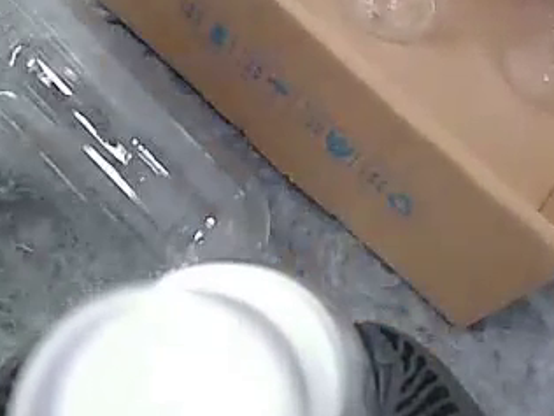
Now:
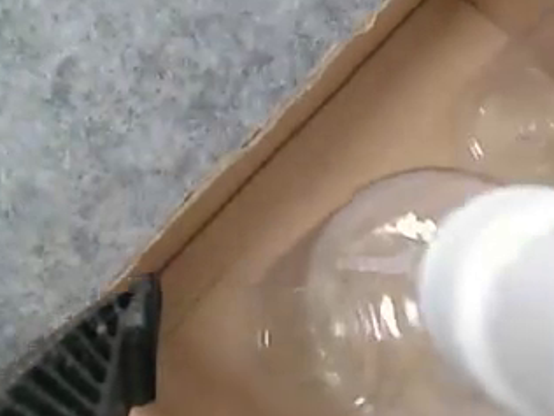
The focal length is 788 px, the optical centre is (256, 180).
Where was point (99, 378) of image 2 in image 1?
on the gripper
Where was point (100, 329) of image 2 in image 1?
on the gripper
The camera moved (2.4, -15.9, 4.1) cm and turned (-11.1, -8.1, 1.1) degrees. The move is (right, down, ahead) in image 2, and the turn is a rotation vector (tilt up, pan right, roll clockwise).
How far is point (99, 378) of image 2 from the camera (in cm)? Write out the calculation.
In image 1: it moves with the camera, so can't triangulate
Depth ≈ 11.1 cm
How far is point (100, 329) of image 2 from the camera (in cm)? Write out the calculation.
In image 1: it moves with the camera, so can't triangulate
Depth ≈ 11.9 cm
